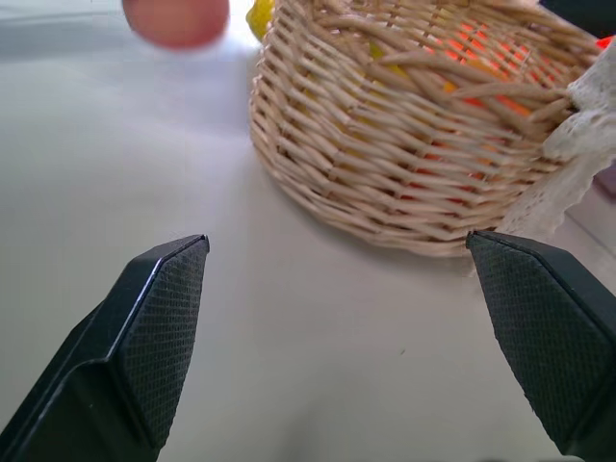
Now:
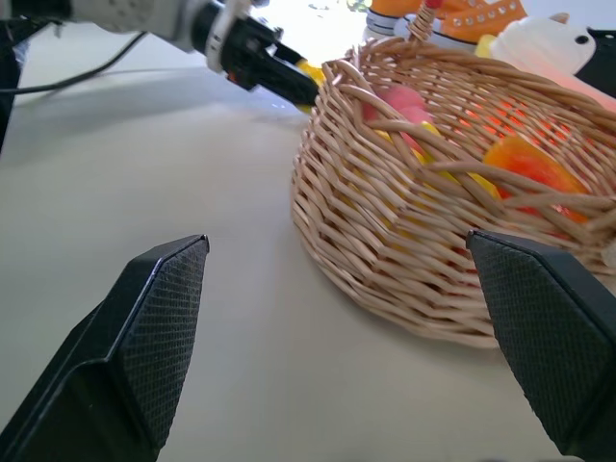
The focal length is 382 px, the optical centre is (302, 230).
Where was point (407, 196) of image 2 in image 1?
[359, 95]
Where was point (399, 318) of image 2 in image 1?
[357, 229]
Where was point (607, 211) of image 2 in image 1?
[548, 103]
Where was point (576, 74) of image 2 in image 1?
[540, 1]
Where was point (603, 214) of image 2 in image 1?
[543, 105]
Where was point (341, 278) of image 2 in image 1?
[300, 193]
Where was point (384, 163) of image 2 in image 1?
[336, 63]
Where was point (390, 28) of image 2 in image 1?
out of view
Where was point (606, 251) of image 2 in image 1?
[546, 142]
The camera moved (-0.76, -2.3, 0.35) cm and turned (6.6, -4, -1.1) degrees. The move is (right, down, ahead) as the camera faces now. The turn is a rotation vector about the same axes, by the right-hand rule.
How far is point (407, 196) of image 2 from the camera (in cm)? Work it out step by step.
In image 1: (359, 95)
Lens distortion: small
Corrected for the turn = (359, 95) rotated by (-6.6, 4, 1.1) degrees = (386, 143)
Parallax in y = 143 - 196 = -53 px
Pixels from centre = 143 - 230 = -87 px
Depth = (focal length × move down - pixels from centre × move ahead) / parallax = (382 × (-2.3) - (-87) × 0.35) / (-53) = (-878.6 - (-30.45)) / (-53) = -848.15 / (-53) = 16.0 cm
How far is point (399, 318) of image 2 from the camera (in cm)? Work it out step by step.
In image 1: (357, 229)
Lens distortion: small
Corrected for the turn = (357, 229) rotated by (-6.6, 4, 1.1) degrees = (385, 275)
Parallax in y = 275 - 318 = -43 px
Pixels from centre = 275 - 230 = 45 px
Depth = (focal length × move down - pixels from centre × move ahead) / parallax = (382 × (-2.3) - 45 × 0.35) / (-43) = (-878.6 - 15.75) / (-43) = -894.35 / (-43) = 20.8 cm
